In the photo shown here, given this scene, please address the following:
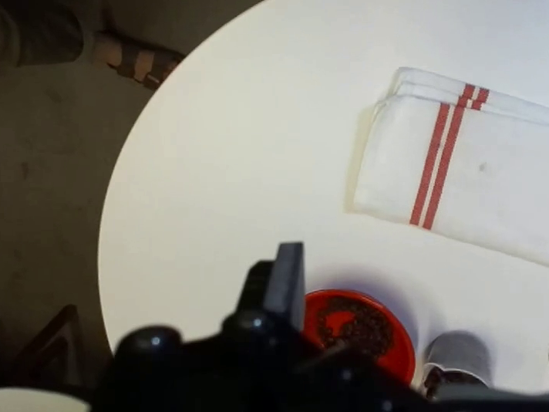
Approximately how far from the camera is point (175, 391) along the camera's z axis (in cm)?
10.0

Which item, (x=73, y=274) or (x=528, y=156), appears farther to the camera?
(x=73, y=274)

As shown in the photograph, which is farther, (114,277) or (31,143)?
(31,143)

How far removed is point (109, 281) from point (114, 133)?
4.264 feet

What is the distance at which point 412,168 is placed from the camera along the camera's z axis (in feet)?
1.923

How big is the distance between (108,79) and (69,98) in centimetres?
18.0

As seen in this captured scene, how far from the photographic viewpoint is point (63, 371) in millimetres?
2581

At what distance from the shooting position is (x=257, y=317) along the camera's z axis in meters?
0.117

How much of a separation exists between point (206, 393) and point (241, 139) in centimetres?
56.0

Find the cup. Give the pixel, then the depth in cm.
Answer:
(459, 356), 58.5 cm

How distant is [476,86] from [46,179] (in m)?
1.974

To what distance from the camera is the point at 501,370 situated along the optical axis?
0.638m

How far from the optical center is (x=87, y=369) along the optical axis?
2537mm

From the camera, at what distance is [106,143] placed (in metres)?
2.057

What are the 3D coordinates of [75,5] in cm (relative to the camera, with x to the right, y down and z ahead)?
(-57.9, -59.4, 176.1)

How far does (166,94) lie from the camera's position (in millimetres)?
684

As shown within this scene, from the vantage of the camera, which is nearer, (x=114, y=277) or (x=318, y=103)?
(x=318, y=103)

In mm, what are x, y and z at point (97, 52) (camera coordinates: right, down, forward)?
(-493, -433, 1676)
